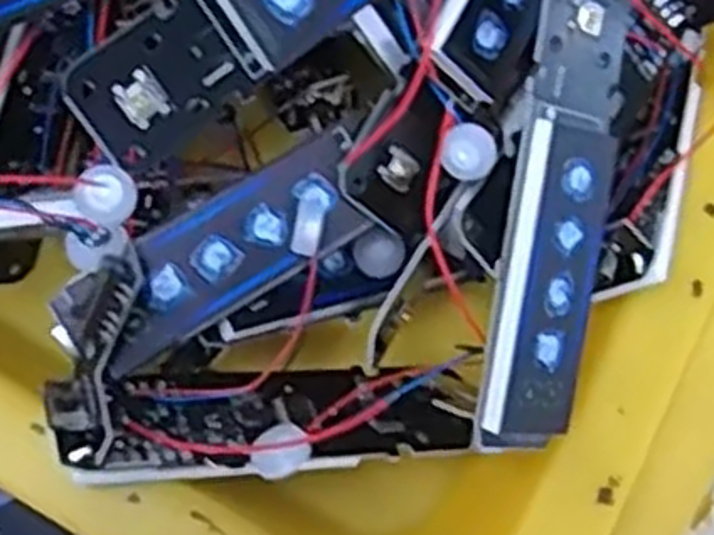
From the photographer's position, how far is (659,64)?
21.5 centimetres

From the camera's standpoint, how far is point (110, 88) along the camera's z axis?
16.6cm

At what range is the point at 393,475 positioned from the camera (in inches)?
8.31

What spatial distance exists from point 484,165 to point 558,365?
0.034 meters

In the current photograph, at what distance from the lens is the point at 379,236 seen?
20.0cm

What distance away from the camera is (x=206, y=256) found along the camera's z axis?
18.3cm

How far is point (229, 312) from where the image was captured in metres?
0.187

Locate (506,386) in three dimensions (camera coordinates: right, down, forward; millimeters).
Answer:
(23, 18, 179)

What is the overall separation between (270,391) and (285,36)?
63 millimetres

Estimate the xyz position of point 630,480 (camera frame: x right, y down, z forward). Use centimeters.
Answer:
(4.5, 3.5, 19.2)

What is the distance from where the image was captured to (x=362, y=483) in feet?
0.686

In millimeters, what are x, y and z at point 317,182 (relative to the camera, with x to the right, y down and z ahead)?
(-6, -14, 186)

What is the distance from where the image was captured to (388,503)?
0.686 feet

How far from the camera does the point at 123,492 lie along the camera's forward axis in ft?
0.597

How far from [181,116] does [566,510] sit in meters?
0.088

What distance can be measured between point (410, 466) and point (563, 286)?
50 mm
